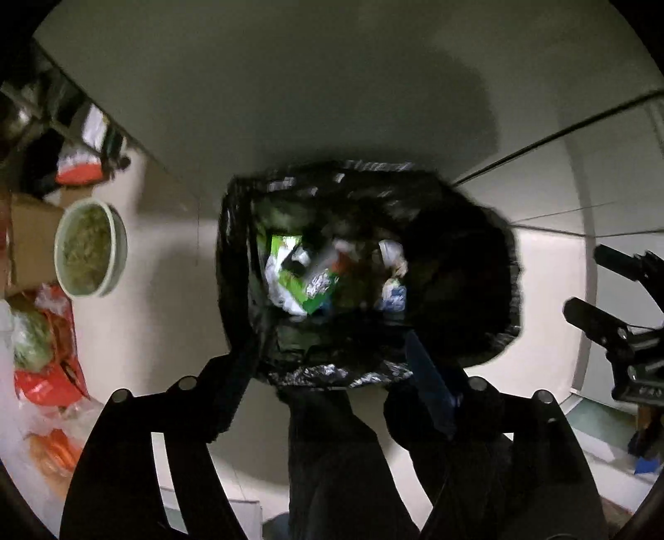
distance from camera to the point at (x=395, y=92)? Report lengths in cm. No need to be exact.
roughly 13 cm
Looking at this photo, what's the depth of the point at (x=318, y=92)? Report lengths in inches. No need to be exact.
roughly 5 in
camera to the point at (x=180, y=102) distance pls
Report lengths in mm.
roughly 117 mm
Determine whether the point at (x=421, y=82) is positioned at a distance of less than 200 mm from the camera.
yes
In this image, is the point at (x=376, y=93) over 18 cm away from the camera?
no
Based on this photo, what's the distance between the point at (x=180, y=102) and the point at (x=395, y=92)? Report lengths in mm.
roughly 140 mm
